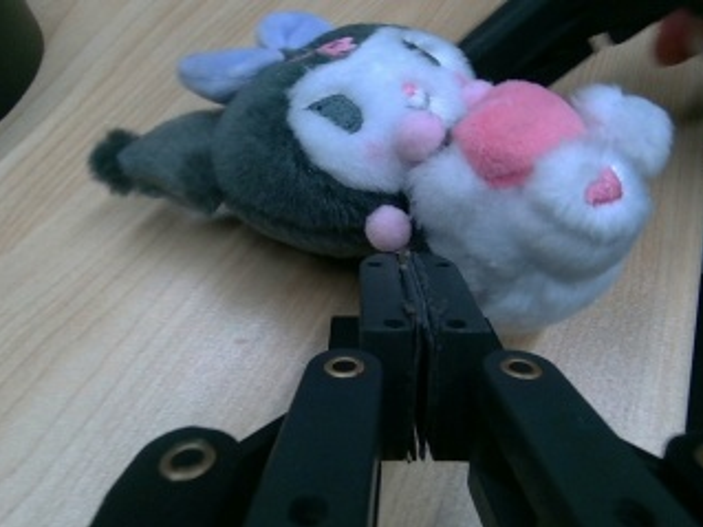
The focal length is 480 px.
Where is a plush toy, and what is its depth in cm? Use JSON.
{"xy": [364, 151], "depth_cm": 10.2}
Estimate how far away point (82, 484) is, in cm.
10.4
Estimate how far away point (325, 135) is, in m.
0.103
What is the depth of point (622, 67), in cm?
19.3
